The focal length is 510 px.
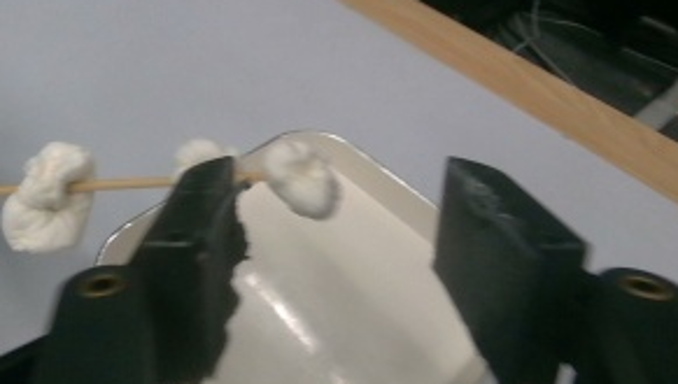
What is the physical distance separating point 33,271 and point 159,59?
0.174 m

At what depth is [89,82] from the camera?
308mm

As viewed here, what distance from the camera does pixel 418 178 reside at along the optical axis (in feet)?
0.983

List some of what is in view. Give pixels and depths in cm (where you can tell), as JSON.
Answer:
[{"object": "wooden strip", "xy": [541, 84], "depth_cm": 42.5}, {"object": "tray", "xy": [355, 359], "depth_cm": 21.7}, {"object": "skewer", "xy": [122, 182]}]

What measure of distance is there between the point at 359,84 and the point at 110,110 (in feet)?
0.542

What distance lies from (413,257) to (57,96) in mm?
232

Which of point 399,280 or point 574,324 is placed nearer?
point 574,324

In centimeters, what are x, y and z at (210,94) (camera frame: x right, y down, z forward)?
(-8.3, -6.3, 31.9)

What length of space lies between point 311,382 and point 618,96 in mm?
1599

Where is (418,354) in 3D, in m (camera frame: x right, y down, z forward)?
(0.033, 0.070, 0.224)

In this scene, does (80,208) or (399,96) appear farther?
(399,96)

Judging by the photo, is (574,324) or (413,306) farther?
(413,306)

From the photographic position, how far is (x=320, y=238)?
256 millimetres

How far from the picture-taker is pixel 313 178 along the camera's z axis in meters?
0.120

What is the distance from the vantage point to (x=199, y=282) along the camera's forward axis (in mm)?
71

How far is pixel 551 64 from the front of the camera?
1.587 meters

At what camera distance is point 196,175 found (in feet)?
0.300

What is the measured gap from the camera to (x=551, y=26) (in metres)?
1.721
